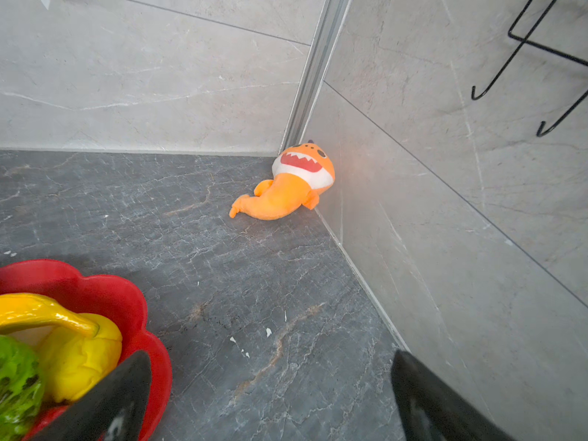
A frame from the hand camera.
Input: the depth at pixel (219,210)? Roughly is fine. Spell it out.
Output: Forty-four centimetres.
Input: For this image, determine the depth of the orange plush shark @ (287,186). Roughly is fine. Spell it out.
Output: Forty-four centimetres.
Input: hey which is further back, pixel (124,36) or the red flower-shaped plate @ (89,282)
Output: Pixel (124,36).
Input: I need to know if pixel (85,92) is closer than 19 centimetres to the camera. Reply YES or NO.
Output: NO.
Input: What's the depth to pixel (140,333)? Roughly is fine. Spell it out.
Output: Twenty-three centimetres.
